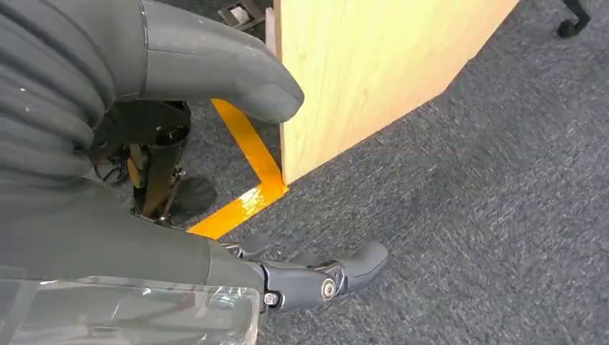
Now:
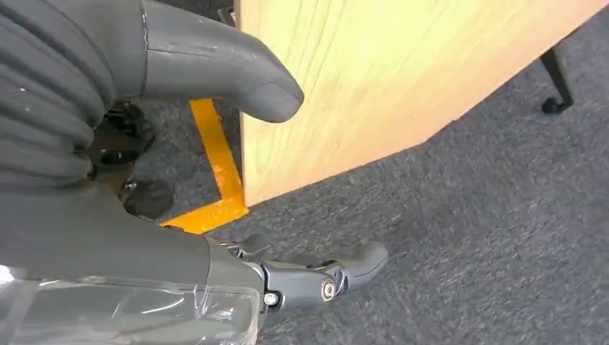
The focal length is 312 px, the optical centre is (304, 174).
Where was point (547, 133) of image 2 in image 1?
[569, 56]
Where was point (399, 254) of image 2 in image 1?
[444, 202]
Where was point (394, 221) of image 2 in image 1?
[432, 171]
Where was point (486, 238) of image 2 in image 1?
[529, 171]
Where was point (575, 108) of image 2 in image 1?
[593, 26]
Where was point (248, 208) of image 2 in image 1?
[287, 186]
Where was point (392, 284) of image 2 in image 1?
[444, 232]
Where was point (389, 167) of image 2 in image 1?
[415, 122]
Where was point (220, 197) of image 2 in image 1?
[258, 181]
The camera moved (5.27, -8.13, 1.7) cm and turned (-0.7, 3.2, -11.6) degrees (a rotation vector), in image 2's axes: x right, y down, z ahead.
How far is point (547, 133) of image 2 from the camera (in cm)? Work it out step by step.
Same point in image 1: (569, 56)
Lens distortion: small
Without the rotation = (569, 56) rotated by (0.7, -3.2, 11.6) degrees = (559, 109)
Disparity in y = 109 - 133 = -24 px
Pixels from centre = 109 - 174 = -65 px
Depth = (focal length * move down - pixels from centre * move ahead) / disparity = (312 * (-8.13) - (-65) * 1.7) / (-24) = (-2536.56 - (-110.5)) / (-24) = -2426.06 / (-24) = 101.1 cm
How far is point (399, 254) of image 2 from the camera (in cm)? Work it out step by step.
Same point in image 1: (444, 202)
Lens distortion: small
Without the rotation = (444, 202) rotated by (0.7, -3.2, 11.6) degrees = (416, 223)
Disparity in y = 223 - 254 = -31 px
Pixels from centre = 223 - 174 = 49 px
Depth = (focal length * move down - pixels from centre * move ahead) / disparity = (312 * (-8.13) - 49 * 1.7) / (-31) = (-2536.56 - 83.3) / (-31) = -2619.86 / (-31) = 84.5 cm
